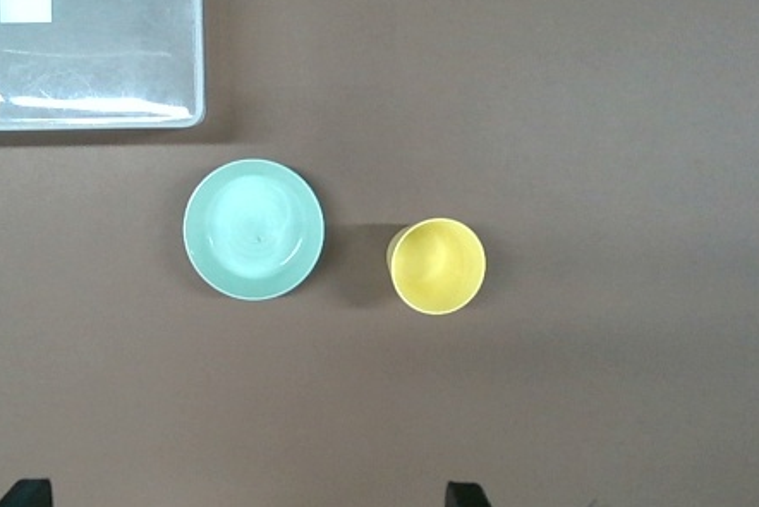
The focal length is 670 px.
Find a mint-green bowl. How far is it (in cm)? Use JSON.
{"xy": [253, 227], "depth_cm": 60.6}
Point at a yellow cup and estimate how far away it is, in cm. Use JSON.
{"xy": [435, 258], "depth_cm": 58.7}
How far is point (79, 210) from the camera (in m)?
0.603
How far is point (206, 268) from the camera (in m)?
0.588
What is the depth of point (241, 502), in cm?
64.1
